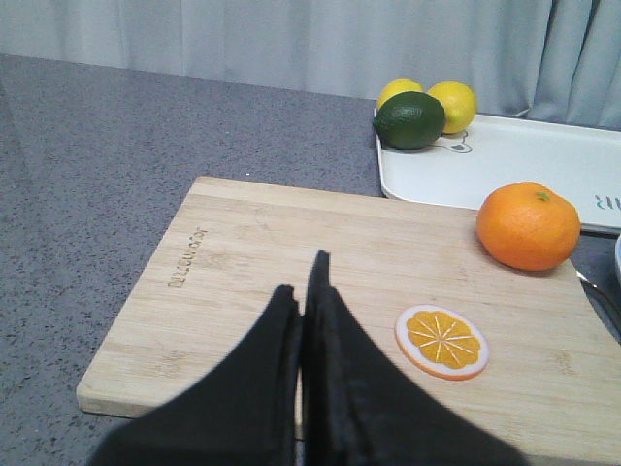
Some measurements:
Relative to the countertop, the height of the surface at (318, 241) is 1.7 centimeters.
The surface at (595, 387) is 1.5 centimeters above the countertop.
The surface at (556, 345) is 1.5 centimeters above the countertop.
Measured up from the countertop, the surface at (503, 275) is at 1.5 centimeters.
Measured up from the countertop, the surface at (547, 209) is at 6.8 centimeters.
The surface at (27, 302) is 0.0 centimeters above the countertop.
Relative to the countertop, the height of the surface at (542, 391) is 1.5 centimeters.
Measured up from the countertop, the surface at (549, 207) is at 6.9 centimeters.
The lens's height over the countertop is 24.3 centimeters.
